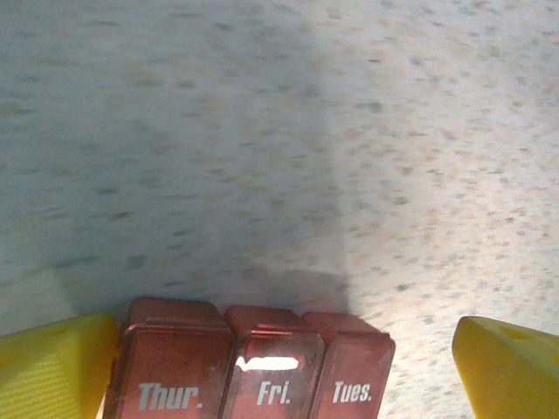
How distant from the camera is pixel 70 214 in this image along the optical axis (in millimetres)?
90

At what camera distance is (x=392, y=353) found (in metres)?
0.111

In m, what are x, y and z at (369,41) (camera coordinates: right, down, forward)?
(0.032, -0.060, 0.120)

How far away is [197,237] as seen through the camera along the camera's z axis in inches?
4.13

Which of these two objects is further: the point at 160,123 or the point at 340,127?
the point at 340,127

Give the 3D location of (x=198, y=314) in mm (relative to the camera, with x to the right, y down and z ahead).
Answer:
(-22, 29, 93)

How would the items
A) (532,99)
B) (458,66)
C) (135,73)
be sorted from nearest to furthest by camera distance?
(135,73) → (458,66) → (532,99)

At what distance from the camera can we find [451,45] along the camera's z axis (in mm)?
136

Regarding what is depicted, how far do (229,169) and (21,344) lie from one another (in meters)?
0.066

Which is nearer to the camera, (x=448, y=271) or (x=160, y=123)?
(x=160, y=123)

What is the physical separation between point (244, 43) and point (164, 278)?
0.247 ft

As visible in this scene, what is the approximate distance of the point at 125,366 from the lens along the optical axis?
0.264ft

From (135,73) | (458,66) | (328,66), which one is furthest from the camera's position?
(458,66)

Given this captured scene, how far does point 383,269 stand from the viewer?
0.136 m

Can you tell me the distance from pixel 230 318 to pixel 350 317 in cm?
4.8

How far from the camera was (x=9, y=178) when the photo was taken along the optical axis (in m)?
0.084

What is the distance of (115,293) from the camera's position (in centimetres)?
9.7

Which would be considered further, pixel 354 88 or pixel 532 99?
pixel 532 99

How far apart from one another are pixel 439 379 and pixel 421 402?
1.4 centimetres

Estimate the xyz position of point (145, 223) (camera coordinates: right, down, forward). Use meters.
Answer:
(-0.039, 0.004, 0.098)

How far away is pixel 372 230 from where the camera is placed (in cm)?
13.1

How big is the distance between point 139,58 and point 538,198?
7.51 inches

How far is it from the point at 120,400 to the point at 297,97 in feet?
0.325
